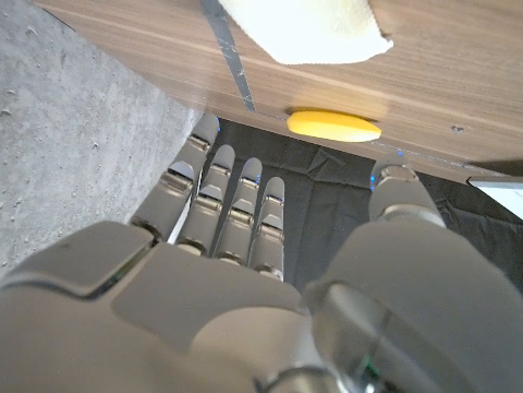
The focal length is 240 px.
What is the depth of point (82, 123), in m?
0.363
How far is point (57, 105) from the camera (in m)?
0.315
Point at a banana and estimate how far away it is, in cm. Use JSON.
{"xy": [332, 124], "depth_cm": 34.1}
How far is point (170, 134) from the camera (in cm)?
67.3
